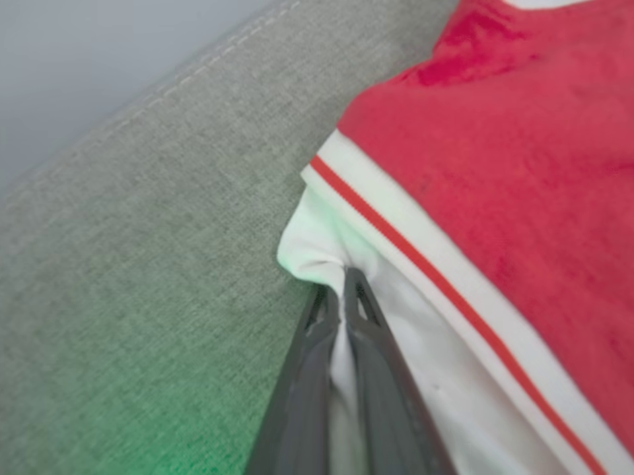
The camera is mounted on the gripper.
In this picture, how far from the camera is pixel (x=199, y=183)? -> About 10.6cm.
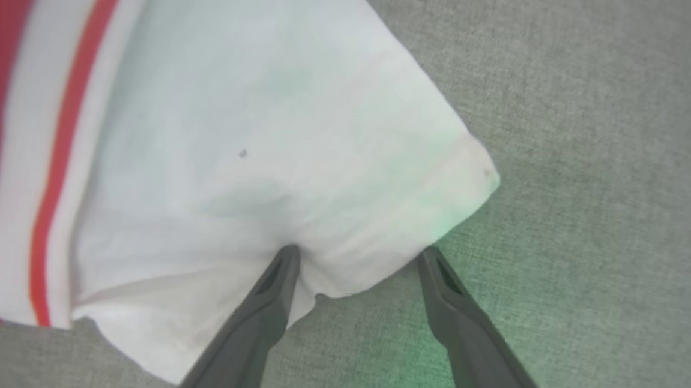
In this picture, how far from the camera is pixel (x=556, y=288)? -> About 11.7cm.
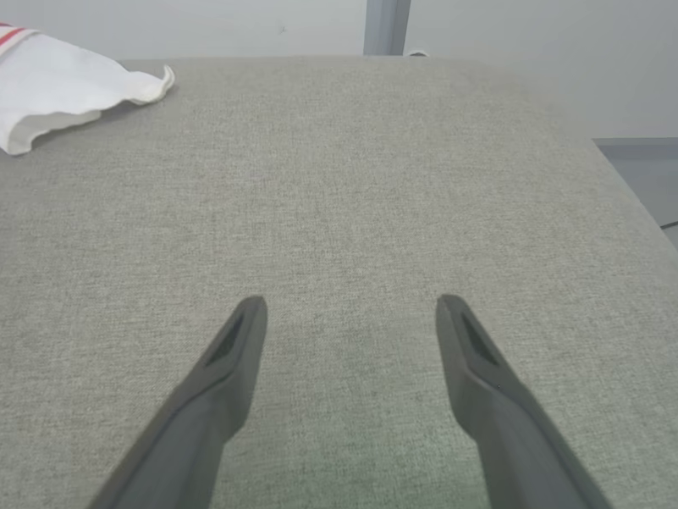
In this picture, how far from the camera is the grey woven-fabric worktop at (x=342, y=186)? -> About 25.0cm.
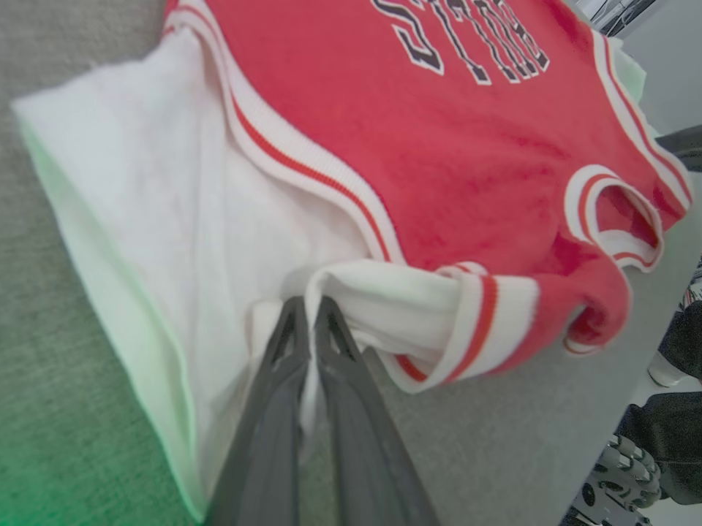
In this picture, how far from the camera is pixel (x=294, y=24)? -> About 11.6cm.
